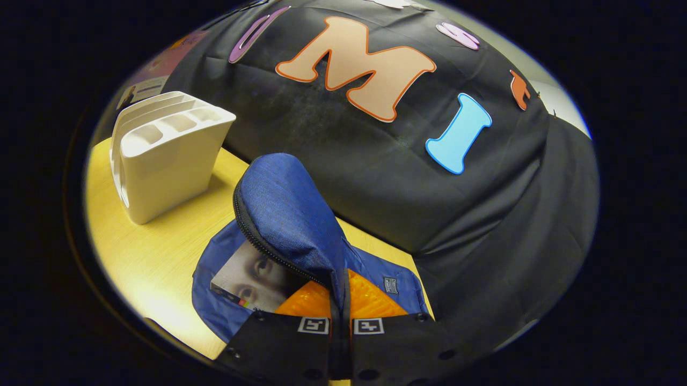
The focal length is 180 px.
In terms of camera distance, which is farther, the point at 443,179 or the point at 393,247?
the point at 393,247

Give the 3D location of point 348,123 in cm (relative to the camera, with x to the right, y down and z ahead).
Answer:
(1.1, -22.4, 41.5)

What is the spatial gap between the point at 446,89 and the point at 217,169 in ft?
2.321

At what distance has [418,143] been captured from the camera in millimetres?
430

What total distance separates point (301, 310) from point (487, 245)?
2.902 ft

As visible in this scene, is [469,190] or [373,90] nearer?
[373,90]

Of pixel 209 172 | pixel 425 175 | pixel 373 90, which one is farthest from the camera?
pixel 425 175

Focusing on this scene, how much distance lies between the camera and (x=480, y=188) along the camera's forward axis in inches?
18.89

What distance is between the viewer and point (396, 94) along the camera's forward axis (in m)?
0.365

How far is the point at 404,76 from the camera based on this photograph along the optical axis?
332 mm

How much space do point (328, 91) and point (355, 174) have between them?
0.278m

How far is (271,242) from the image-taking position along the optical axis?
9.7 centimetres

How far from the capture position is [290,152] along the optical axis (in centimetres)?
46.1

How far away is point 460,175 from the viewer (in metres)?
0.463

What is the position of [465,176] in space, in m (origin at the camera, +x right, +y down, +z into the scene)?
(0.402, -0.080, 0.464)

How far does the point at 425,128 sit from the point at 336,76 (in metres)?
0.293

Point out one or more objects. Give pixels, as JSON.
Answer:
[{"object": "open blue fabric schoolbag", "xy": [290, 214]}]

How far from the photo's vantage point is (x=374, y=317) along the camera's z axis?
70 mm
